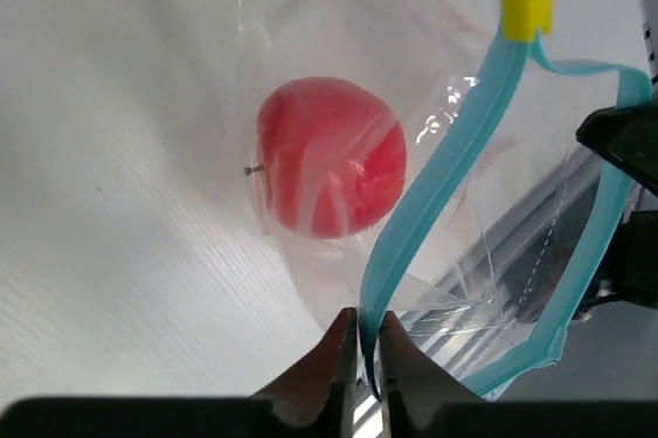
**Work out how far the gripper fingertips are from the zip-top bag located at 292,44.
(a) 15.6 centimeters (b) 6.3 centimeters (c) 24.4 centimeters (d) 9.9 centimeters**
c

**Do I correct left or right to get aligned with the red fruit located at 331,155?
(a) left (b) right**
a

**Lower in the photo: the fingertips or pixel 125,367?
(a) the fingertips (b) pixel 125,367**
b

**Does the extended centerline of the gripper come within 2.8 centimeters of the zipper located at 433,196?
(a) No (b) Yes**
a

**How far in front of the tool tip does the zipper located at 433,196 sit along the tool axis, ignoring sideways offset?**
1.4 centimeters

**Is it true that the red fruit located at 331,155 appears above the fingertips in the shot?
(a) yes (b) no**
a

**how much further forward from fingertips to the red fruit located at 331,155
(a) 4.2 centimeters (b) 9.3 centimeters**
b

